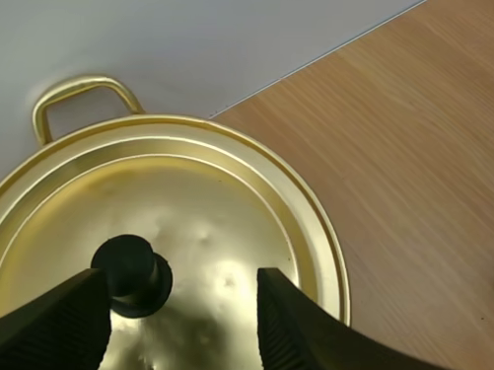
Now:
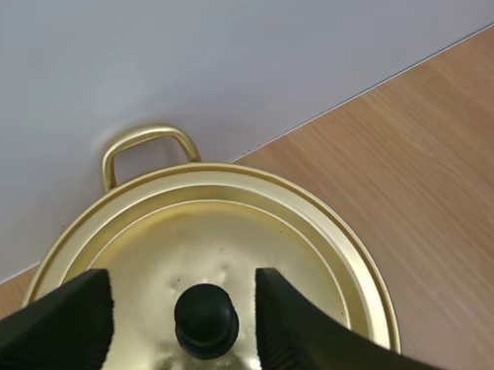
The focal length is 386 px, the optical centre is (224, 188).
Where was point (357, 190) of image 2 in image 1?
[330, 149]
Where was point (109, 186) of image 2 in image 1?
[44, 143]
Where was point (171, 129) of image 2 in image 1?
[105, 79]
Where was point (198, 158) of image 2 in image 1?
[140, 110]
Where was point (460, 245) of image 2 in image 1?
[441, 200]
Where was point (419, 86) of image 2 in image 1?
[399, 38]
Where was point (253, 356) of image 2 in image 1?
[192, 314]
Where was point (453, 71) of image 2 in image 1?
[436, 21]
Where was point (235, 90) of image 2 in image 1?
[183, 39]
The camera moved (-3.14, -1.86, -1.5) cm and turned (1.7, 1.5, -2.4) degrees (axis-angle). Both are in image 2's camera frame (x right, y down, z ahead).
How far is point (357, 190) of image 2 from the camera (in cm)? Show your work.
Match in image 1: (330, 149)
Lens distortion: small
With the camera's turn undone = (330, 149) rotated by (-1.7, -1.5, 2.4) degrees = (320, 165)
Disparity in x = 320 - 357 = -37 px
Pixels from centre = 320 - 224 = 96 px
Depth = (focal length * move right - pixels from centre * move ahead) / disparity = (386 * (-3.14) - 96 * (-1.5)) / (-37) = (-1212.04 - (-144)) / (-37) = -1068.04 / (-37) = 28.9 cm
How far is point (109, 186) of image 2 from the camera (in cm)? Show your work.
Match in image 1: (44, 143)
Lens distortion: small
With the camera's turn undone = (44, 143) rotated by (-1.7, -1.5, 2.4) degrees = (34, 146)
Disparity in x = 34 - 109 = -75 px
Pixels from centre = 34 - 224 = -190 px
Depth = (focal length * move right - pixels from centre * move ahead) / disparity = (386 * (-3.14) - (-190) * (-1.5)) / (-75) = (-1212.04 - 285) / (-75) = -1497.04 / (-75) = 20.0 cm
